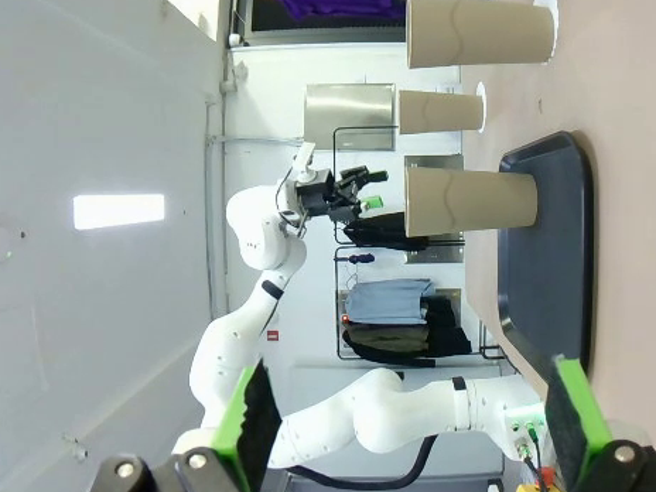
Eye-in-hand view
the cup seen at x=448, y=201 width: 68 mm
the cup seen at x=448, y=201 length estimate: 156 mm
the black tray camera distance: 565 mm
